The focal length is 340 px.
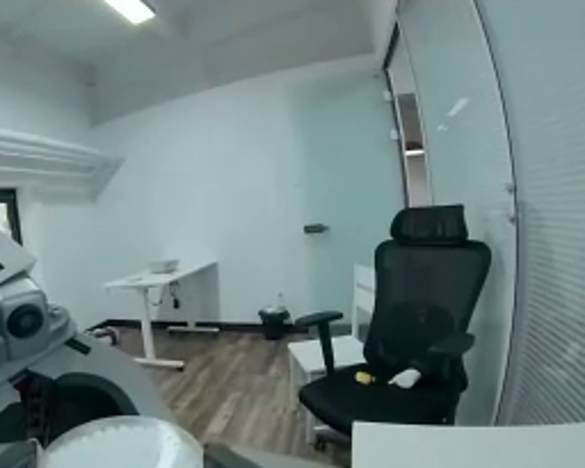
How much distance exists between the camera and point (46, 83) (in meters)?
2.748

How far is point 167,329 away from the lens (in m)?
3.414

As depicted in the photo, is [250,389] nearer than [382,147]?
Yes

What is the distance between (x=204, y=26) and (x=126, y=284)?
8.839 feet

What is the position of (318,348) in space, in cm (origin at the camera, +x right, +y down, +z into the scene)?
(16.1, 59.4, 188.8)

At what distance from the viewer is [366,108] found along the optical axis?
3.166 metres

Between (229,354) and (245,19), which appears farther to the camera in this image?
(245,19)

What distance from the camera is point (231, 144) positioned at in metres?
3.309

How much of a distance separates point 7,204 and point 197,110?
2.109m

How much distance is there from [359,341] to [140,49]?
351.0cm

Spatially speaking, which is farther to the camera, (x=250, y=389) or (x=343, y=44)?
(x=343, y=44)

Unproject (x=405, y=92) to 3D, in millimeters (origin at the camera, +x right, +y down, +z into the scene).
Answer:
(990, -1157, 3071)

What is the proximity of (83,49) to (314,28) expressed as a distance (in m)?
2.335

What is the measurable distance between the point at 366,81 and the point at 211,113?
1.424 meters

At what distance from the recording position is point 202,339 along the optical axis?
10.479 ft

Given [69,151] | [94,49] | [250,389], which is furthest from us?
[94,49]

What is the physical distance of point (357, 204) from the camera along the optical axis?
321.2 centimetres

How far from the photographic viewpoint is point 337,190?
3.229m

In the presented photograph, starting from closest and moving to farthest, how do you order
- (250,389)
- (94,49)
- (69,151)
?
(250,389) < (69,151) < (94,49)

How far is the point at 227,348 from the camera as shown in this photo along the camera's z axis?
9.809 feet

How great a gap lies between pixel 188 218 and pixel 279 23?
6.779 ft

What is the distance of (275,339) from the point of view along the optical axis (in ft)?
10.689

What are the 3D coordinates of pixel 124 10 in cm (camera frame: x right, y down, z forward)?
(-101.5, -164.0, 208.4)
